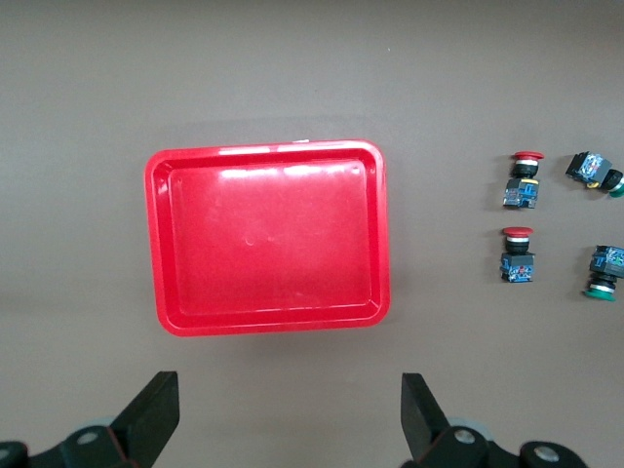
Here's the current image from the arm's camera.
how far is it the spot at [473, 374] to the spot at [487, 284]
Give it in centimetres. 14.2
Find the distance between the spot at [356, 403] and the camera. Give it in centimetres. 57.8
Compute the depth of the spot at [532, 147] in camera coordinates. Give it in centimetres. 54.5
Estimate the true distance between the spot at [504, 203] and the spot at [356, 403]. Give it in centimetres. 37.2
